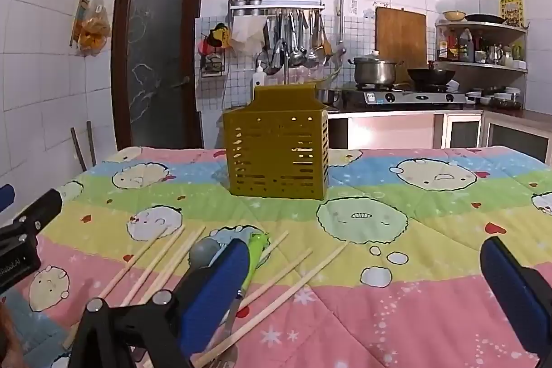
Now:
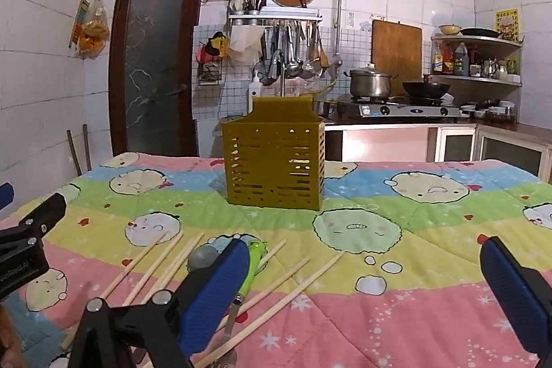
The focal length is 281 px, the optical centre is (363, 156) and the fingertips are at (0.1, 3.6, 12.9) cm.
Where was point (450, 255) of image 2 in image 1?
[457, 245]
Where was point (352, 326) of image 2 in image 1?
[356, 320]
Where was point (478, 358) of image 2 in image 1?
[486, 354]
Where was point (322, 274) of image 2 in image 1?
[326, 266]
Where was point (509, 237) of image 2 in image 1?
[518, 226]
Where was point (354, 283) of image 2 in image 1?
[358, 275]
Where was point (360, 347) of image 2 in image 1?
[364, 343]
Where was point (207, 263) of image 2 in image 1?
[207, 259]
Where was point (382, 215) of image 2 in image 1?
[388, 203]
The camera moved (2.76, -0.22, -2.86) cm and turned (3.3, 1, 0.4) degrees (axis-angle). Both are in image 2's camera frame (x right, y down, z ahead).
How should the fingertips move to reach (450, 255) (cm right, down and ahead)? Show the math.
In image 1: (457, 245)
Lens distortion: too large to triangulate
Depth by eye ≈ 29.0 cm
Right of the camera ≈ 9.7 cm
Down from the camera ≈ 11.1 cm
From the fingertips = (right, down, depth) - fingertips = (9.7, 11.1, 29.0) - (0.1, 3.6, 12.9) = (9.6, 7.5, 16.1) cm
If I closed now, would that point be between the fingertips? no
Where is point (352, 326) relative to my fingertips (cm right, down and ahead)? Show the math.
In image 1: (356, 320)
Lens distortion: too large to triangulate
Depth by eye ≈ 19.3 cm
Right of the camera ≈ -0.9 cm
Down from the camera ≈ 13.5 cm
From the fingertips = (right, down, depth) - fingertips = (-0.9, 13.5, 19.3) - (0.1, 3.6, 12.9) = (-1.0, 9.9, 6.4) cm
If I closed now, would that point be between the fingertips? no
